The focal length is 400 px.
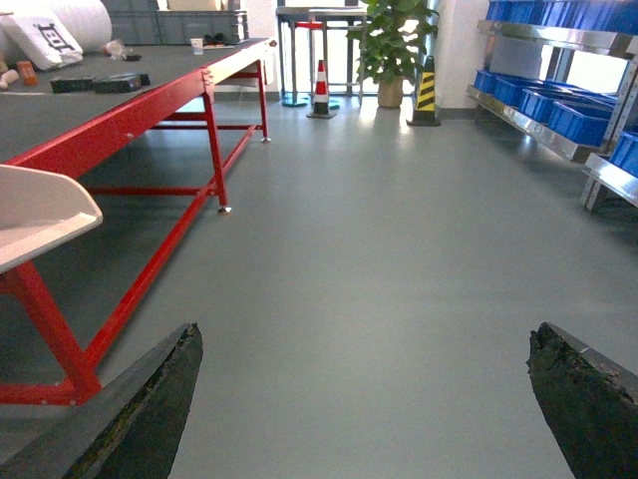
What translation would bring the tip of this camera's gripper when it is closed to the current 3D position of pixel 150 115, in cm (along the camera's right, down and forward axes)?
(-60.5, -46.6, 123.5)

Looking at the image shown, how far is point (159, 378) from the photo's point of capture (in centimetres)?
7.8

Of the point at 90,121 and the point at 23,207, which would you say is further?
the point at 90,121

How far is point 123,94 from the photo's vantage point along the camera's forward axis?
1345 millimetres

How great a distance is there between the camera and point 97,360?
1.229m

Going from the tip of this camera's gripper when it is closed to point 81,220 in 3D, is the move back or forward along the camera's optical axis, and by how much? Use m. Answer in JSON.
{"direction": "forward", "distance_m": 0.159}

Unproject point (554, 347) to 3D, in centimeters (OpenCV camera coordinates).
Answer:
(5.0, 2.2, 8.8)

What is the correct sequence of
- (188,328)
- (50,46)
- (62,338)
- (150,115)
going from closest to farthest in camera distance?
(188,328), (62,338), (150,115), (50,46)

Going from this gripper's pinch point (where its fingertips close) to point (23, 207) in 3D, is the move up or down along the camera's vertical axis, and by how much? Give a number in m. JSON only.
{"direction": "up", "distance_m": 0.050}

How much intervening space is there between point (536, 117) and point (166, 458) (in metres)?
3.194

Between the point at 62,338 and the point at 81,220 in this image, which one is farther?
the point at 62,338

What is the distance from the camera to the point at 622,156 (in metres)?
1.968

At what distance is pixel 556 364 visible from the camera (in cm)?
8.7

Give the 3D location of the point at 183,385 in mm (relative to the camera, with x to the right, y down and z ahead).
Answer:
(-32, 31, 88)

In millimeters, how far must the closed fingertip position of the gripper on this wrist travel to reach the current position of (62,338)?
1129

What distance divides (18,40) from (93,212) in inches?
80.50

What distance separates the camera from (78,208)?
270mm

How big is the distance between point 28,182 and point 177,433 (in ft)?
0.872

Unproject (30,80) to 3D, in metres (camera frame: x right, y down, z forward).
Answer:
(-1.134, -0.636, 1.512)

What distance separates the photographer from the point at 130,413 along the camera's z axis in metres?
0.070

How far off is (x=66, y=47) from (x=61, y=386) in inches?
66.53

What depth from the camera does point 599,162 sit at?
6.937 ft

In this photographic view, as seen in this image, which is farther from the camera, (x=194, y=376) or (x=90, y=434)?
(x=194, y=376)

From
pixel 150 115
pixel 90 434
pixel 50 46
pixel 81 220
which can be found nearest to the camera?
pixel 90 434

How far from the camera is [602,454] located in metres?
0.075

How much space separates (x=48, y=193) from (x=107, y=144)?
94.8 centimetres

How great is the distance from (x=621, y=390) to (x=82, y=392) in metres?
1.289
